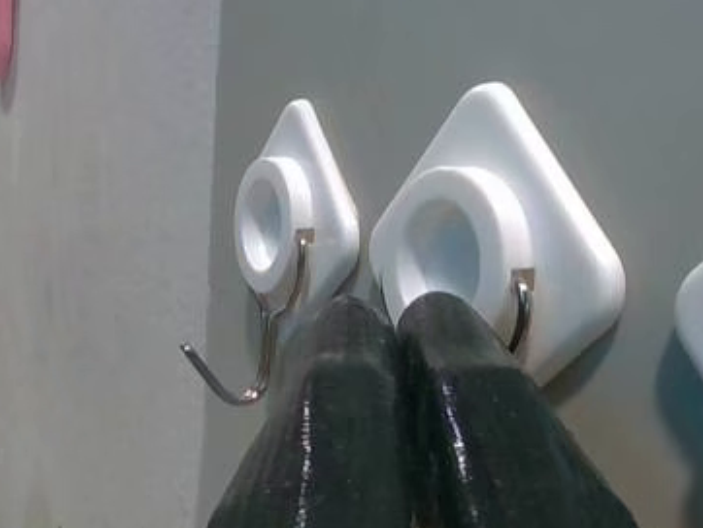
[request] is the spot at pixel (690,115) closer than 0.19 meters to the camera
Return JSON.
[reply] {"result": true}
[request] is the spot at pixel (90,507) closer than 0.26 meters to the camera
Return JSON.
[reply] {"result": false}
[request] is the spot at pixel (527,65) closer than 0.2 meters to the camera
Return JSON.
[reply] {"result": true}
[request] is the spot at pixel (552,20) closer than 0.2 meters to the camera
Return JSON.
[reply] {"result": true}
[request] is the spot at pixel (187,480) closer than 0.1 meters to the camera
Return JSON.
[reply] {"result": false}
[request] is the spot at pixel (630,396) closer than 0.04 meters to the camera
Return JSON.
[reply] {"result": false}
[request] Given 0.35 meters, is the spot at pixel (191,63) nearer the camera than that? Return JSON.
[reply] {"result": true}
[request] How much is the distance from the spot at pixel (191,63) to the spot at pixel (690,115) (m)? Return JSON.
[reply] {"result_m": 0.172}
